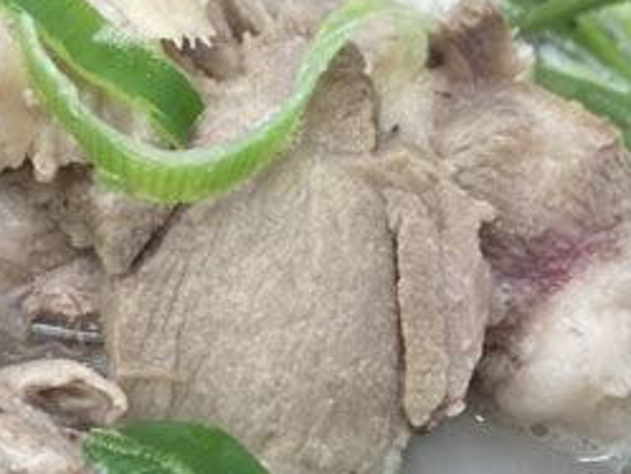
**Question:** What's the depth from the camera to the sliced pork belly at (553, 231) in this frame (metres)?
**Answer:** It's about 0.297 metres away.

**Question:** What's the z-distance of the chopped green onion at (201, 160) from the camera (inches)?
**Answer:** It's roughly 10.9 inches from the lens.

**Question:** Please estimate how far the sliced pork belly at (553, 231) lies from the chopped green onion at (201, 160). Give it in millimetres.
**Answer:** Roughly 50 millimetres.

